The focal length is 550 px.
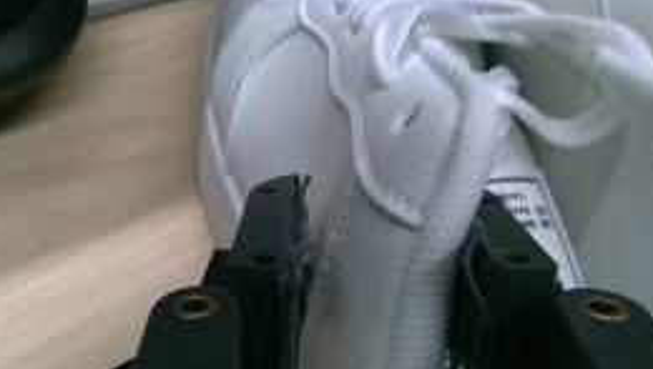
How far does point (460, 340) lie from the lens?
83 mm

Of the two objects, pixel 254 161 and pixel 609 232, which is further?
pixel 254 161

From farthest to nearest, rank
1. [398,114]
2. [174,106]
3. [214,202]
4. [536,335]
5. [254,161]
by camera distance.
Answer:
[174,106]
[214,202]
[254,161]
[398,114]
[536,335]

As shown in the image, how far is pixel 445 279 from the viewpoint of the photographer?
85 millimetres

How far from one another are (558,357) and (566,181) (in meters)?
0.052

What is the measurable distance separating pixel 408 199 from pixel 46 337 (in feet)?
0.390

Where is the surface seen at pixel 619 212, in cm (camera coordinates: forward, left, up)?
(9.8, -5.2, -0.5)

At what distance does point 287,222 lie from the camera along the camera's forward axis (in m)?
0.089

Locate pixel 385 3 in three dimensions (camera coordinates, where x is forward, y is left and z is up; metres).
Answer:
(0.127, -0.014, 0.042)

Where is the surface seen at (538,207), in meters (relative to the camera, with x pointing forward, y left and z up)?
(0.112, -0.043, -0.005)

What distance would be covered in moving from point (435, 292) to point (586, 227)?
41 mm

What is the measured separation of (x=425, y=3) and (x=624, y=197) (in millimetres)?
56

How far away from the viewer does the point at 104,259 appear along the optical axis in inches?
6.57

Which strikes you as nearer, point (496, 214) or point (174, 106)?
point (496, 214)

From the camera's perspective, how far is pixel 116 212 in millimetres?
177

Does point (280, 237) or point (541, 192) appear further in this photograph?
point (541, 192)

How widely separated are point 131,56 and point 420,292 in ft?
0.574

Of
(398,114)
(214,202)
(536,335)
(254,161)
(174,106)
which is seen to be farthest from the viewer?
(174,106)

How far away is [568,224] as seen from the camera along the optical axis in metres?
0.112

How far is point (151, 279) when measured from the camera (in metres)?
0.167

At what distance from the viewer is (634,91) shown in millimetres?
91

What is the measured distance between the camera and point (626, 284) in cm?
9.8

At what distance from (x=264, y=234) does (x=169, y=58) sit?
157 millimetres
